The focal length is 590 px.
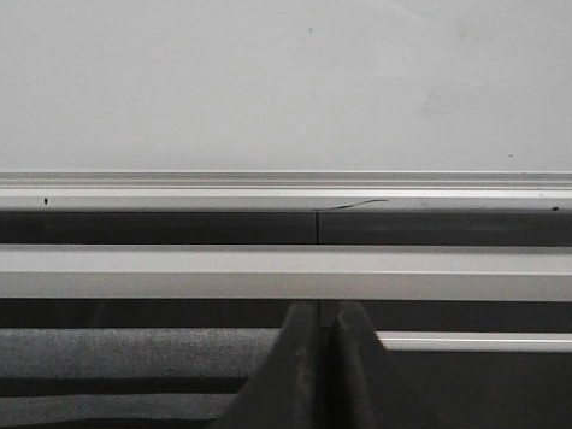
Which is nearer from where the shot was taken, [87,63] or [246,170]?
[87,63]

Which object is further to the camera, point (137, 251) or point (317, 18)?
point (137, 251)

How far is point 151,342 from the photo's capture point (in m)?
0.337

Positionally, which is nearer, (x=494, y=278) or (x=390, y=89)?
(x=390, y=89)

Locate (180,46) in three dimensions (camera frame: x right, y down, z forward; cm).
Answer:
(-4.0, -6.4, 22.5)

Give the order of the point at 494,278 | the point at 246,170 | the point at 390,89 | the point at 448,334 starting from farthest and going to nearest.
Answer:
the point at 448,334 → the point at 494,278 → the point at 246,170 → the point at 390,89

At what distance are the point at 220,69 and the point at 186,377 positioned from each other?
7.53 inches

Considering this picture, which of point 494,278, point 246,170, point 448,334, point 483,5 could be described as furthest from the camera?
point 448,334

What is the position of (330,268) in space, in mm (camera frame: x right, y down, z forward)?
(22, 26, 289)

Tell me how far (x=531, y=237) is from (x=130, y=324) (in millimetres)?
214

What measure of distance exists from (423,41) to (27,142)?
0.168 m

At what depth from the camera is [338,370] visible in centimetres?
9.4

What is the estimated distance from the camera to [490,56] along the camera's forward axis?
217 mm

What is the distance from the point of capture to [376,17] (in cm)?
21.2

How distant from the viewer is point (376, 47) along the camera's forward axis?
219 mm

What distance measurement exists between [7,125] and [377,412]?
8.82 inches

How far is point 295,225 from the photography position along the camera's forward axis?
28.1 cm

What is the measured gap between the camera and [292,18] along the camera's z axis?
8.44 inches

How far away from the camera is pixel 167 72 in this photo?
232 millimetres

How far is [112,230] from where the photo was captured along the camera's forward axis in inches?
11.47

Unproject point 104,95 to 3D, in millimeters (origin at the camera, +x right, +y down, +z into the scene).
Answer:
(-72, -47, 241)

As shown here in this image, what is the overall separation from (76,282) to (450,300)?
0.188 meters

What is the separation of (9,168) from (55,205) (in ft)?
0.081
